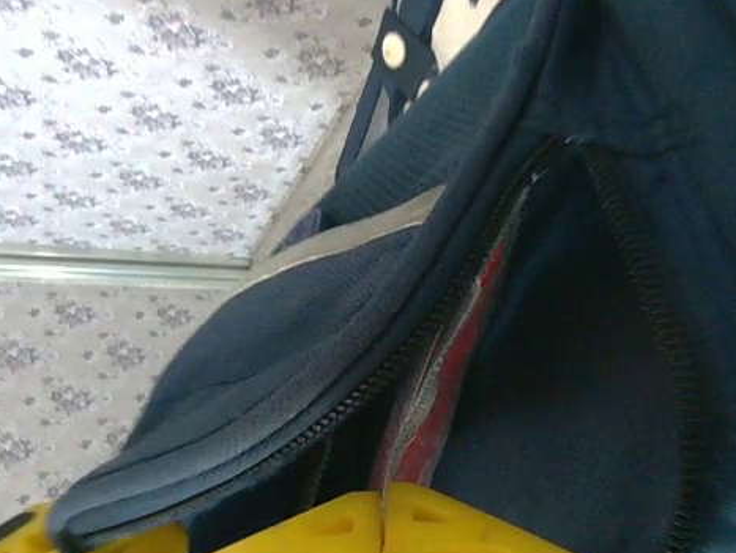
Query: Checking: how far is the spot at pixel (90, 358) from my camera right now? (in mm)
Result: 801 mm
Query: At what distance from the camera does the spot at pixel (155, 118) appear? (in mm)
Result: 607 mm
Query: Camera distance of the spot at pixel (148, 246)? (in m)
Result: 0.841 m
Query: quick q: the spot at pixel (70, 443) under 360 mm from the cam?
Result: no
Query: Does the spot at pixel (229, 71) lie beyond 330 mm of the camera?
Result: yes
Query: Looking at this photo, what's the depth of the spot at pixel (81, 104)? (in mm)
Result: 574 mm
